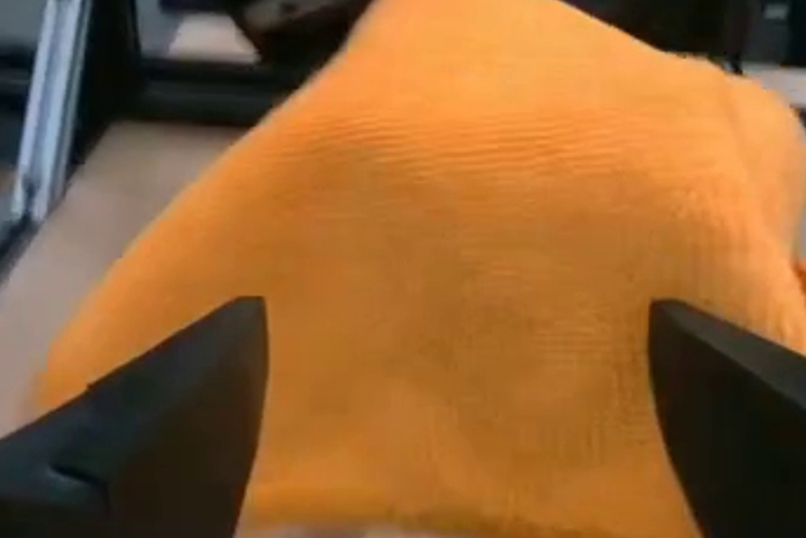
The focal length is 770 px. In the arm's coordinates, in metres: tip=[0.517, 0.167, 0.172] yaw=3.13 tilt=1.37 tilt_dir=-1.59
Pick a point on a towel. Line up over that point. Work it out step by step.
Towel: pixel (454, 217)
Where the gripper would land: (455, 410)
Error right in the picture ~ -0.001 m
Error up in the picture ~ 0.017 m
Picture right, in the arm's axes = (cos(yaw), sin(yaw)) = (cos(3.13), sin(3.13)) = (-1.000, 0.012)
Picture up, in the arm's axes = (-sin(yaw), cos(yaw)) = (-0.012, -1.000)
Move = error right * picture right + error up * picture up = -0.001 * (-1.000, 0.012) + 0.017 * (-0.012, -1.000) = (0.001, -0.017) m
Goal = tip + move = (0.517, 0.167) + (0.001, -0.017) = (0.518, 0.150) m
Length of the move = sqrt(0.001**2 + (-0.017)**2) = 0.017 m
Lined up before moving (within 0.02 m)? 0.017 < 0.02, so yes
